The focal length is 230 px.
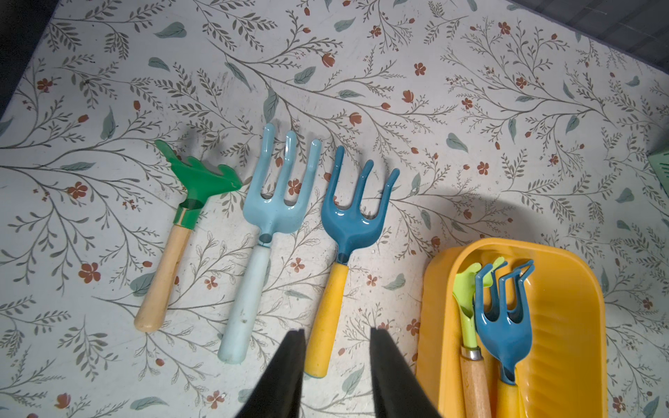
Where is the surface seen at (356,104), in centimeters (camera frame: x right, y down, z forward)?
(2.6, -11.6, 27.8)

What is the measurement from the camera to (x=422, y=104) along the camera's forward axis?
29.0 cm

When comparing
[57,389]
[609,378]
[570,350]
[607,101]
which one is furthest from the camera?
[607,101]

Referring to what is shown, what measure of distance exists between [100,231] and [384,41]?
36.7 cm

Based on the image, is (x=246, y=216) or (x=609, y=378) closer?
(x=246, y=216)

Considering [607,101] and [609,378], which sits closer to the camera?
[609,378]

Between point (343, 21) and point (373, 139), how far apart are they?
144 mm

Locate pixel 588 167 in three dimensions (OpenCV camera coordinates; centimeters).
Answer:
(34.3, -5.3, 31.5)

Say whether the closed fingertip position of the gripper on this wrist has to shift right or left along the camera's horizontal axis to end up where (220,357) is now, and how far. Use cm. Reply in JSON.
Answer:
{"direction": "left", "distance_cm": 10.2}

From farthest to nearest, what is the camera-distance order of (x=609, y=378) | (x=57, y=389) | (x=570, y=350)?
(x=609, y=378) > (x=570, y=350) > (x=57, y=389)

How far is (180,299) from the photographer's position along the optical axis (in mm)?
230

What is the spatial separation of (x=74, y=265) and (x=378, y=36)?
1.303 feet

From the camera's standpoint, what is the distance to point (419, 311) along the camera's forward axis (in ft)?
0.86

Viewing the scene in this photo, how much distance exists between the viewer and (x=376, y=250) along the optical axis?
26.3 cm

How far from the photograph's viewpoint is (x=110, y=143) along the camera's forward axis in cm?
23.5

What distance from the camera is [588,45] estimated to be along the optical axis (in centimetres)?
33.6

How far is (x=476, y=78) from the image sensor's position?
305 millimetres

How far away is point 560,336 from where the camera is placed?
0.26 m

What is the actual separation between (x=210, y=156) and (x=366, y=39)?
227 millimetres

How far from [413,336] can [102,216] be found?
33.8 cm

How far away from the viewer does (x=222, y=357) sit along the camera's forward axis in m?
0.21

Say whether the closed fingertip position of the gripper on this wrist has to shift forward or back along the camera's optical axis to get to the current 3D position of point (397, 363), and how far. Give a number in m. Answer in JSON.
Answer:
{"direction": "back", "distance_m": 0.022}

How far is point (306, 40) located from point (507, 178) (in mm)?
294

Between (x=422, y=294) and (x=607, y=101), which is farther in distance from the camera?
(x=607, y=101)

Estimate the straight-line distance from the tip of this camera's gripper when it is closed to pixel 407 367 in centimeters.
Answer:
3.2

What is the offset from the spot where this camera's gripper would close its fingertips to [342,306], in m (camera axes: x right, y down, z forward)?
(0.009, 0.047, 0.155)

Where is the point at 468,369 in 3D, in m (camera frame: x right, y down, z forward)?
(0.142, 0.160, 0.248)
